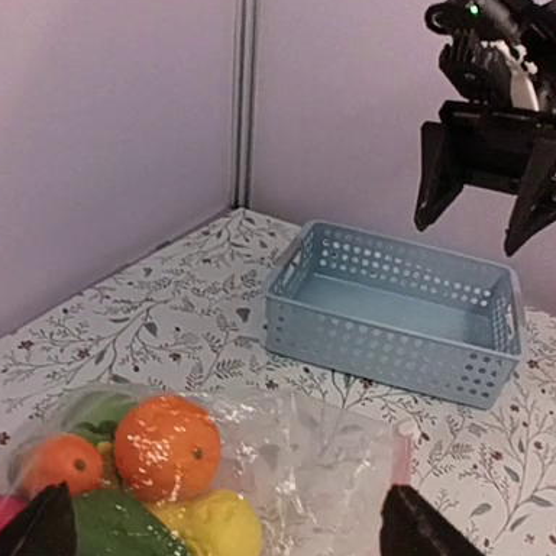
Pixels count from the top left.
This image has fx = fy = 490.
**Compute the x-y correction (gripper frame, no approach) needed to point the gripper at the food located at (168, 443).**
left by 3.9 cm, then down by 15.2 cm

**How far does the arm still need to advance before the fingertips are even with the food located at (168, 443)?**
approx. 16.5 cm

